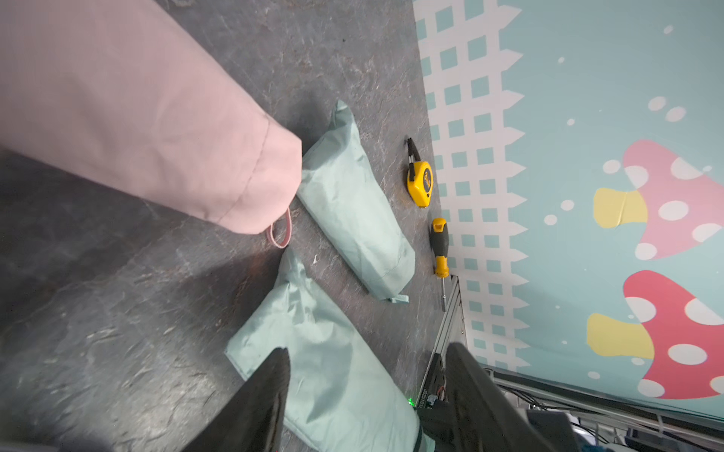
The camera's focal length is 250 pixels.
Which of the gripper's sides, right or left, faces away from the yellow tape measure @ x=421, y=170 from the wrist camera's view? left
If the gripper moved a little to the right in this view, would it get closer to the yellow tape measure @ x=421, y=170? yes
